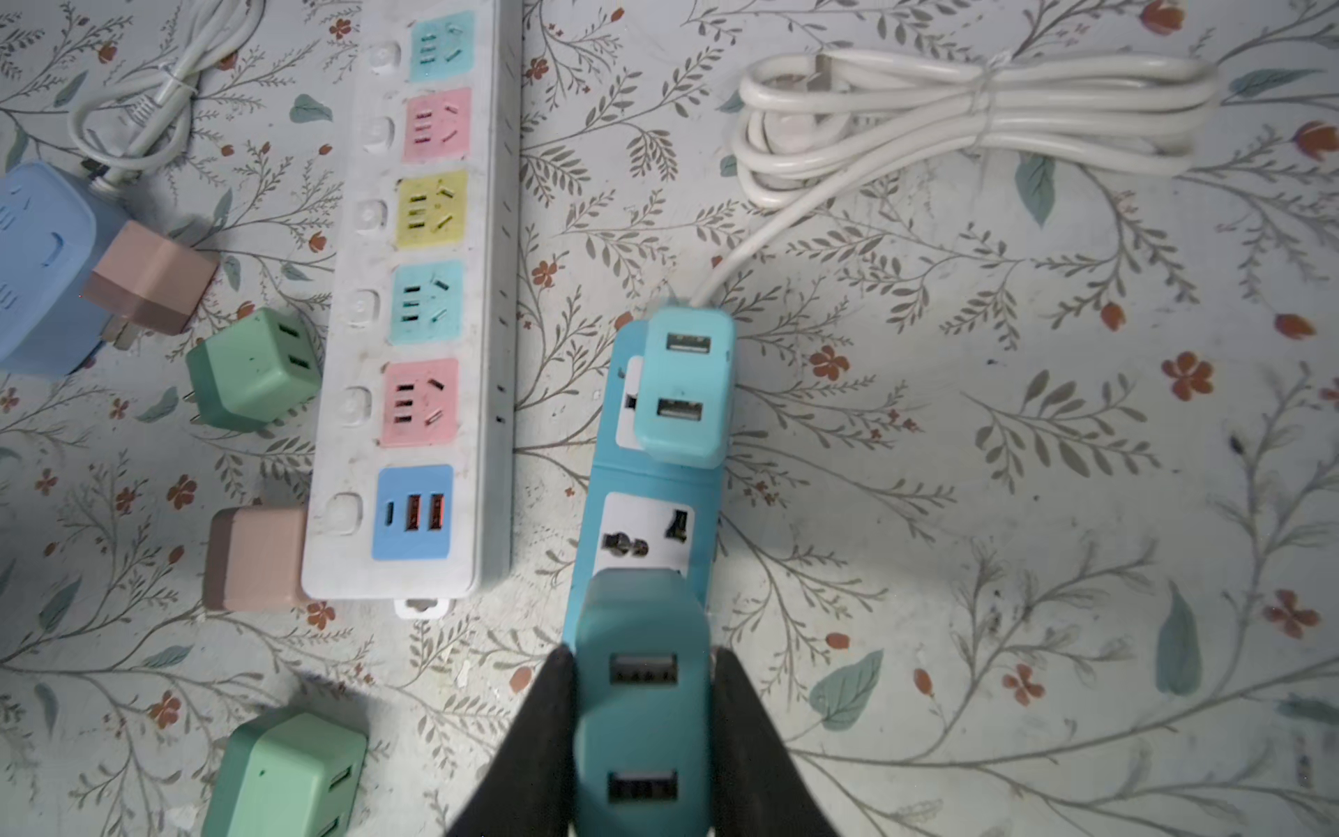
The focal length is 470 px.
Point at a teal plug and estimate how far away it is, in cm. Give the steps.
Location: (644, 635)
Opposite edges: (577, 703), (708, 703)
Size in pixels = 708 − 577 = 131 px
Real size ≈ 2.3 cm
Depth = focal length × real size ÷ size in pixels = 470 × 2.3 ÷ 131 = 8.3 cm
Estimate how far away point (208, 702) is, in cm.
21.9
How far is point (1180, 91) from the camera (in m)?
0.166
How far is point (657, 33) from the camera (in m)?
0.246
